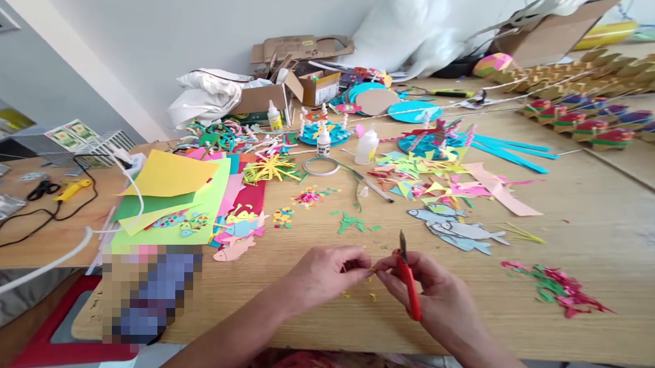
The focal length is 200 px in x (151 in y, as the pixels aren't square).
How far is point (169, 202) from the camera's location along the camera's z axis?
40.6cm

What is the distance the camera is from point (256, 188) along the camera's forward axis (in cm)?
44.9

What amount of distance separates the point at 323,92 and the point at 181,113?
20.86 inches

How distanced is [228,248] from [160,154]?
1.436ft

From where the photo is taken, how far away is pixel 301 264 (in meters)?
0.234

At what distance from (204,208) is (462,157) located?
1.925 ft

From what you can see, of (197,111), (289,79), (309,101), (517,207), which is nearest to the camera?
(517,207)

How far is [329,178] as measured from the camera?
0.481 meters

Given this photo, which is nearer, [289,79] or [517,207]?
[517,207]

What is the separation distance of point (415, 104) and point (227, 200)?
0.712 m

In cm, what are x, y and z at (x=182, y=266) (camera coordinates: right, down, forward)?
(-25.8, 20.0, 31.2)

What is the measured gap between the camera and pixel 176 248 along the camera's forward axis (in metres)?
0.305

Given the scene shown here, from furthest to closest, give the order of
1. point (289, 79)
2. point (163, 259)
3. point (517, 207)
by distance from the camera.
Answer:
point (289, 79), point (517, 207), point (163, 259)

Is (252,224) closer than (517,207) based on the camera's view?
Yes

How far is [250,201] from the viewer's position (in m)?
0.418

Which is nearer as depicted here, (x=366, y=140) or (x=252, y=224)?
(x=252, y=224)

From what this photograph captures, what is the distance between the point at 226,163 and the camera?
1.614ft

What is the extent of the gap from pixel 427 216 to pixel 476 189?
0.432 ft

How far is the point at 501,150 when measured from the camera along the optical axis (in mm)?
562

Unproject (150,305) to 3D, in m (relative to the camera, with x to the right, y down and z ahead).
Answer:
(-0.308, 0.288, 0.293)

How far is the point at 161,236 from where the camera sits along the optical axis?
1.076 feet

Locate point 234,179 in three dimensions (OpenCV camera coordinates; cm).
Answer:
(-23.3, -1.5, 46.5)

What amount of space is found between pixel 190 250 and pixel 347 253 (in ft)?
0.923
